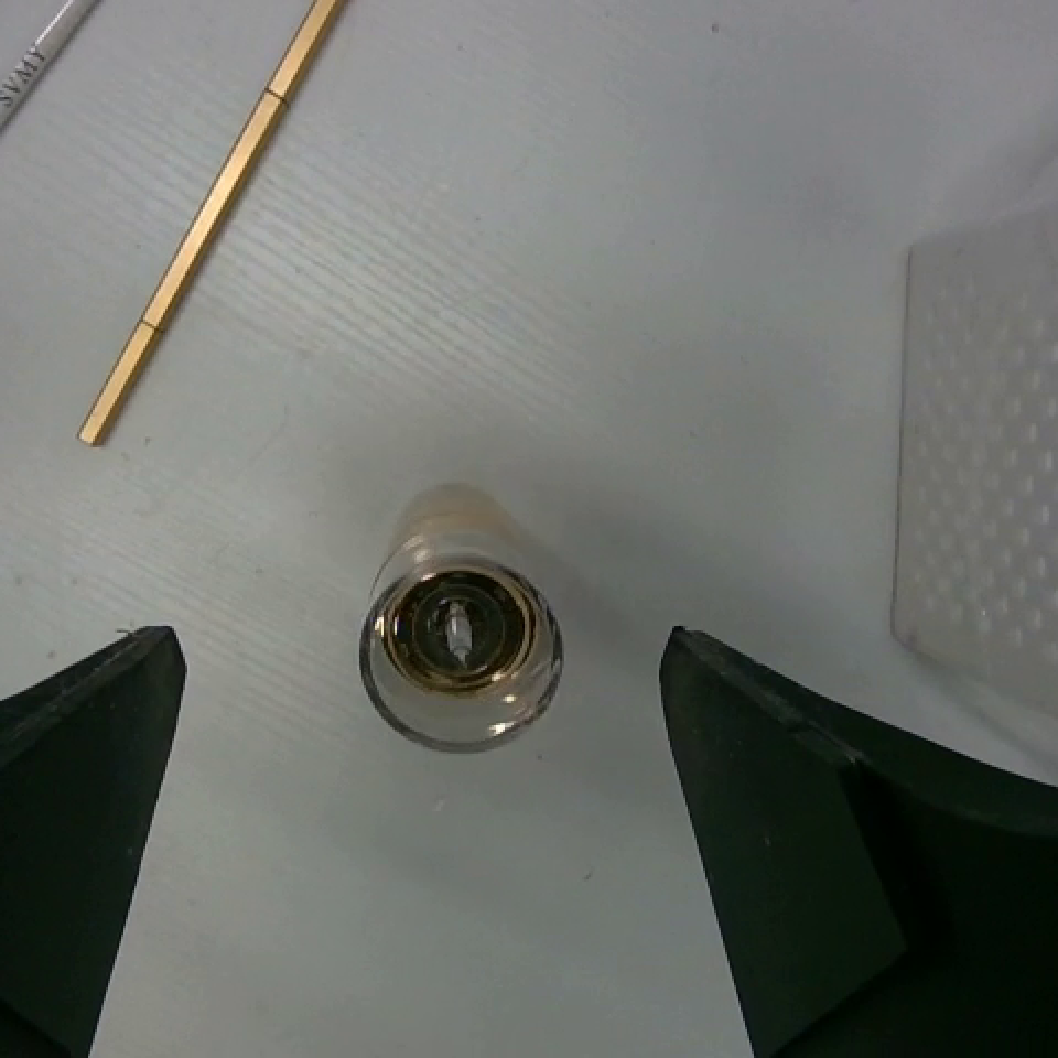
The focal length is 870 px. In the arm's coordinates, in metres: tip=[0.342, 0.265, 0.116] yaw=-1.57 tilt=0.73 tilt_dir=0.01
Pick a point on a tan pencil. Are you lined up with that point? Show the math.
Tan pencil: pixel (250, 148)
Where the gripper would land if it went straight down: (417, 635)
Offset right in the image ≈ -0.048 m
Offset up in the image ≈ 0.114 m
Image right, in the arm's axes = (cos(yaw), sin(yaw)) = (cos(-1.57), sin(-1.57)) = (0.001, -1.000)
Image up, in the arm's axes = (-sin(yaw), cos(yaw)) = (1.000, 0.001)
Move = offset right × image right + offset up × image up = -0.048 × (0.001, -1.000) + 0.114 × (1.000, 0.001) = (0.114, 0.048) m
New position = tip + move = (0.342, 0.265) + (0.114, 0.048) = (0.456, 0.313) m
Length of the move = √(0.114² + 0.048²) = 0.124 m
Lined up (within 0.02 m)? 0.124 ≥ 0.02, so no
